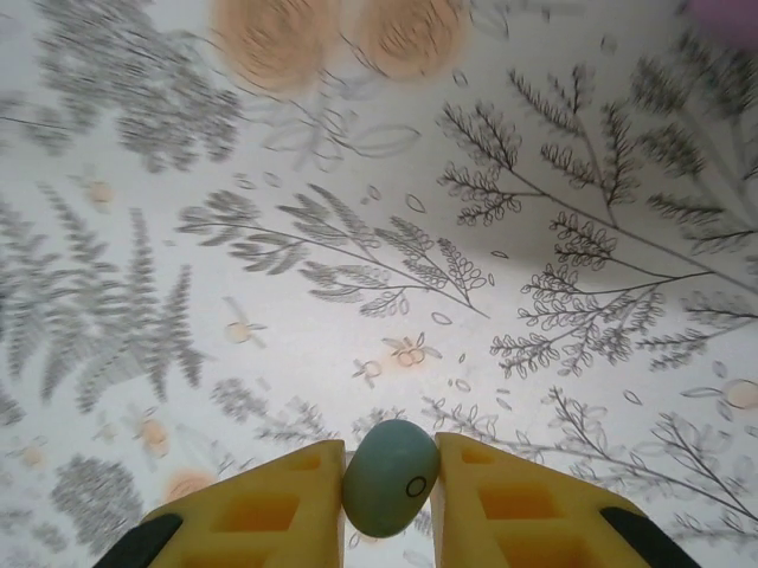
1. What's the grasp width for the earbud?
0.6in.
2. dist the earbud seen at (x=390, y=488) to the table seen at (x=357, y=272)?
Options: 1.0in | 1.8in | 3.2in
3.2in
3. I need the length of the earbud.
0.8in.
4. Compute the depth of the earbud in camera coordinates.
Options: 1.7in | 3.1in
3.1in
